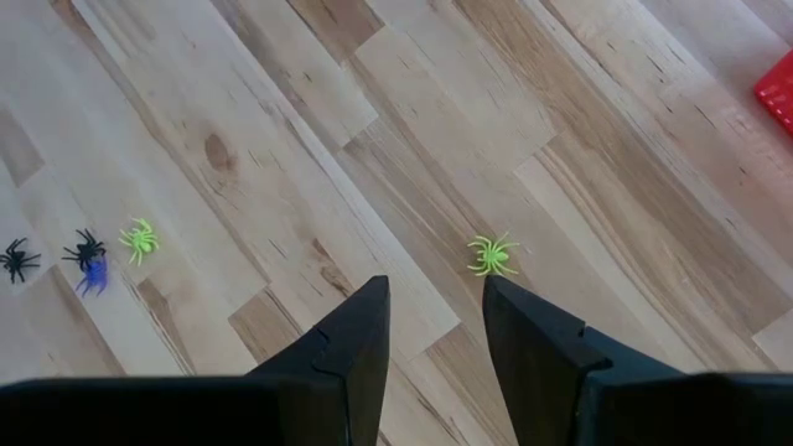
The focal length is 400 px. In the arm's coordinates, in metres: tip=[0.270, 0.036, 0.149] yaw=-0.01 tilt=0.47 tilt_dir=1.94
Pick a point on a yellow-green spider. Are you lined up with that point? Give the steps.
Yellow-green spider: pixel (495, 255)
Going straight down, the gripper lands at: (463, 269)
Offset right in the image ≈ 0.021 m
Offset up in the image ≈ 0.009 m
Image right, in the arm's axes = (cos(yaw), sin(yaw)) = (cos(-0.01), sin(-0.01)) = (1.000, -0.010)
Image up, in the arm's axes = (-sin(yaw), cos(yaw)) = (0.010, 1.000)
Move = offset right × image right + offset up × image up = 0.021 × (1.000, -0.010) + 0.009 × (0.010, 1.000) = (0.021, 0.009) m
Goal = tip + move = (0.270, 0.036) + (0.021, 0.009) = (0.291, 0.045) m
Length of the move = √(0.021² + 0.009²) = 0.023 m
Lined up (within 0.02 m)? 0.023 ≥ 0.02, so no
